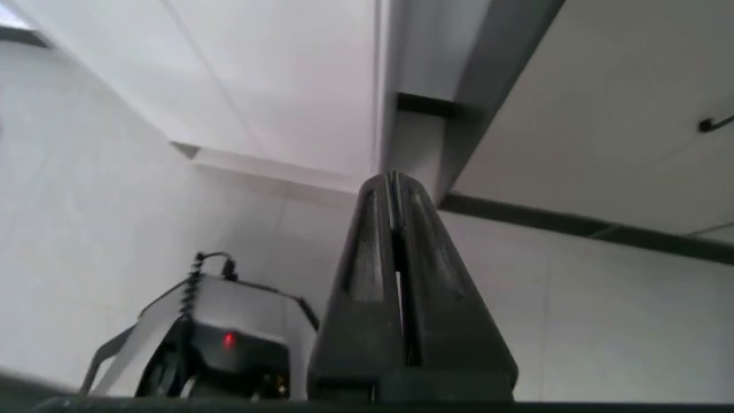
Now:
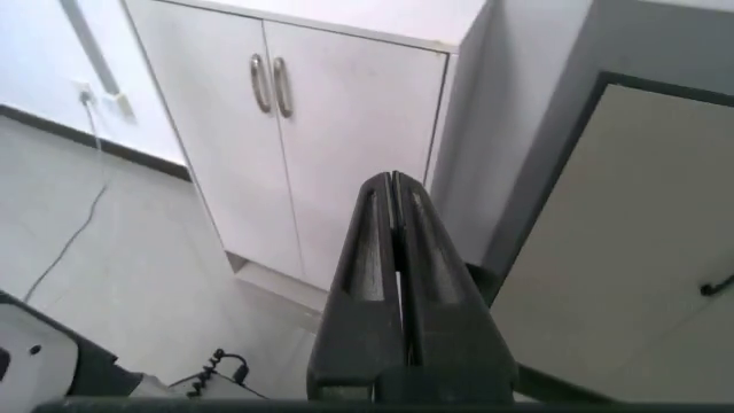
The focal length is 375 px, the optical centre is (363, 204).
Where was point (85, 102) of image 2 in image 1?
out of view
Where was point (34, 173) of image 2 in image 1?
out of view
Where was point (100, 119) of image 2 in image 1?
out of view
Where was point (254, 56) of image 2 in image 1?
out of view
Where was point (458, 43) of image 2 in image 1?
out of view
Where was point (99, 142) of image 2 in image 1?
out of view
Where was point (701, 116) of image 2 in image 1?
out of view
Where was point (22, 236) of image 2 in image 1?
out of view
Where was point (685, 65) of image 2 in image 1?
out of view
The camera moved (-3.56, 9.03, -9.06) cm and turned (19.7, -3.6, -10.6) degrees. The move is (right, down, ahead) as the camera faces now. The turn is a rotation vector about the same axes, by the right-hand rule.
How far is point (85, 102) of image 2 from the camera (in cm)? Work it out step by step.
In image 1: out of view, so can't triangulate
Estimated depth ≈ 143.2 cm
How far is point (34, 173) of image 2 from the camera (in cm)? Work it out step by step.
In image 1: out of view, so can't triangulate
Estimated depth ≈ 151.7 cm
